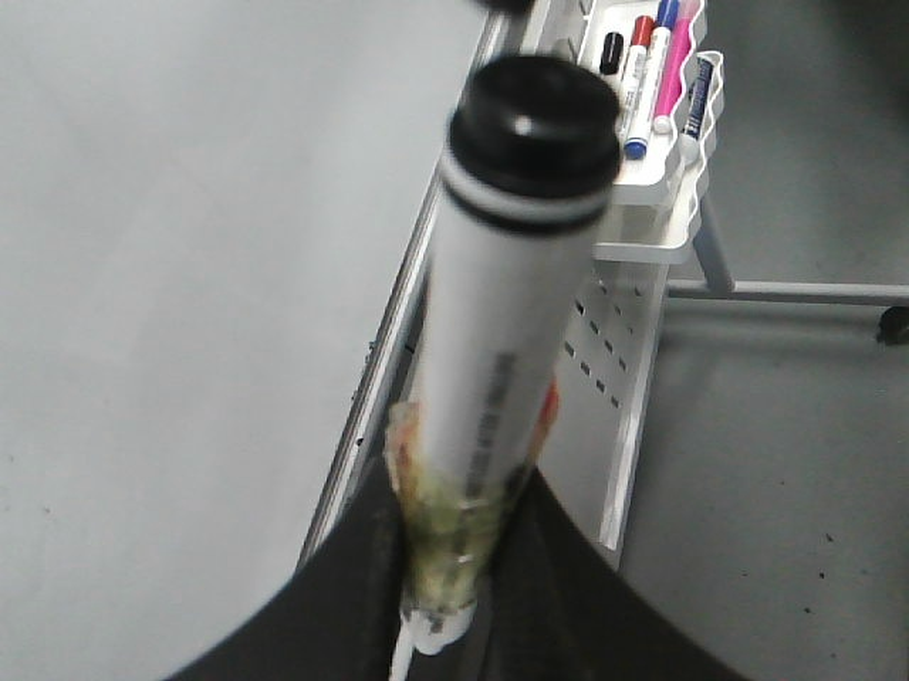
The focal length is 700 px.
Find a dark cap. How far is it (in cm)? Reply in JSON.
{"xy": [531, 131], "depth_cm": 5.2}
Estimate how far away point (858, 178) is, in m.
1.176
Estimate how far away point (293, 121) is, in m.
0.287
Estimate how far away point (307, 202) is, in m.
0.296
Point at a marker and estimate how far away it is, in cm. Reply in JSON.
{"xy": [642, 119], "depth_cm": 51.6}
